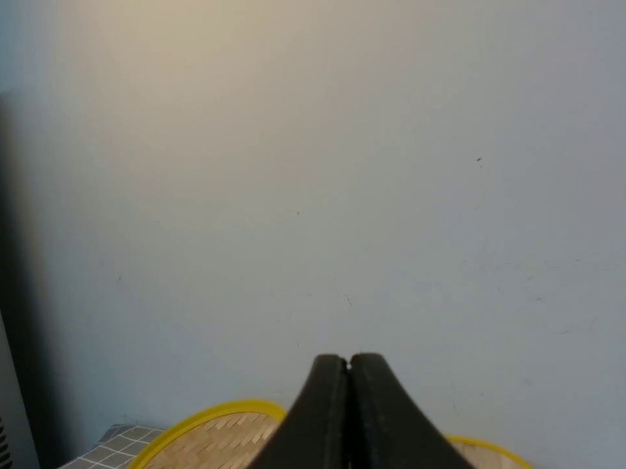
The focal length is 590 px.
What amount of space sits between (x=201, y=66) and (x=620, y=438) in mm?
702

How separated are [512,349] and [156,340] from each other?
61.3 centimetres

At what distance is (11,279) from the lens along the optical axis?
1.255m

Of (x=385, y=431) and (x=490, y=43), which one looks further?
(x=490, y=43)

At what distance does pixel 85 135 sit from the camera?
1004mm

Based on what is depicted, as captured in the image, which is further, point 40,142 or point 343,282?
point 40,142

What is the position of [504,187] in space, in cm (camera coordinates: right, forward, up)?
(20.9, 64.3, 5.1)

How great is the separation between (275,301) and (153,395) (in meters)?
0.360

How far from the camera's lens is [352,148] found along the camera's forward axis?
29.01 inches

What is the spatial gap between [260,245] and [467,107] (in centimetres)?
35.8

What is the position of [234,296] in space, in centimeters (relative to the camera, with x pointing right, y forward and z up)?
(-12.0, 90.6, -9.4)

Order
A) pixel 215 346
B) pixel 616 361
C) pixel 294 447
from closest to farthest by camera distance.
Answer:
pixel 294 447 < pixel 616 361 < pixel 215 346

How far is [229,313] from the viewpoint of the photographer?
920 millimetres

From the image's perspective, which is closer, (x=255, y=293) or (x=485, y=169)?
(x=485, y=169)

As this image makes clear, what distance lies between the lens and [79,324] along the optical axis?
115.2cm

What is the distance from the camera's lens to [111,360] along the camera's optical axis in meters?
1.117

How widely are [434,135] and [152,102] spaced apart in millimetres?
454

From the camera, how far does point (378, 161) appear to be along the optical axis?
72.1 centimetres

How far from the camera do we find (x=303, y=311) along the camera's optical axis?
0.839m

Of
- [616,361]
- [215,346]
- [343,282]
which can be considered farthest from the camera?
[215,346]

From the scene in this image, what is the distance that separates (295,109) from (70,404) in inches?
33.34

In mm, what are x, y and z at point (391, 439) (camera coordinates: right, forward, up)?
(11, 82, -29)

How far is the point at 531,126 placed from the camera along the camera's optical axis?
0.614m
